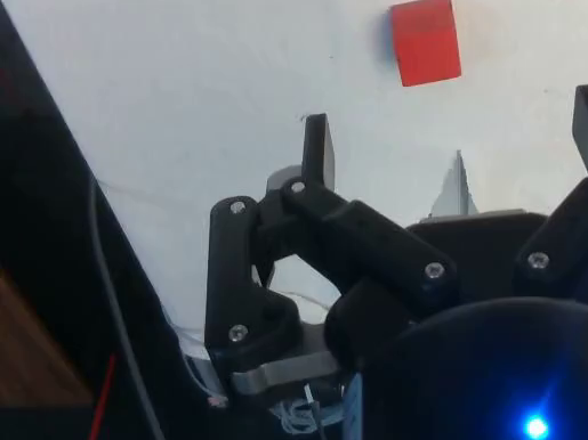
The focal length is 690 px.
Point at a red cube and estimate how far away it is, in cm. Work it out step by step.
Position in the image: (427, 40)
Edge pixels: (419, 1), (431, 81)
Span in pixels = sqrt((431 - 419)**2 + (81 - 1)**2) = 81 px
Actual span ~ 6.4 cm
Depth = focal length * actual span / span in pixels = 690 * 6.4 / 81 = 54.5 cm
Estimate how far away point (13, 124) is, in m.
1.608
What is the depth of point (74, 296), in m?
1.779
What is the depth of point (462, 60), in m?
0.613
